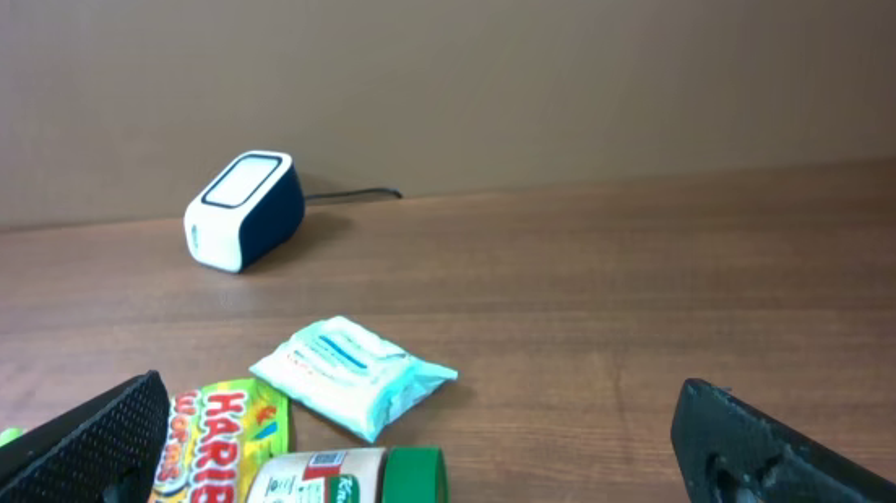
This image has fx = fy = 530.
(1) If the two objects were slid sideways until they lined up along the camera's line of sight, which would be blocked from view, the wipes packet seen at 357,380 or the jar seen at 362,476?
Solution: the wipes packet
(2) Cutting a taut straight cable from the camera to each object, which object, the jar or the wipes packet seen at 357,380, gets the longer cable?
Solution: the wipes packet
